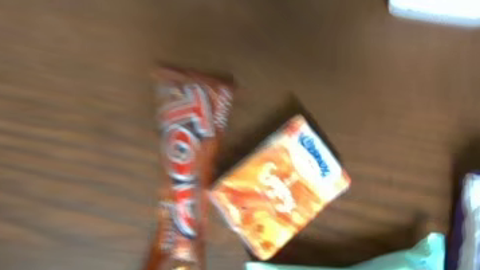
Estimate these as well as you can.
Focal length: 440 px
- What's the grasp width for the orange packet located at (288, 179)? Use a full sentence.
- The width of the orange packet located at (288, 179) is 2.1 inches.
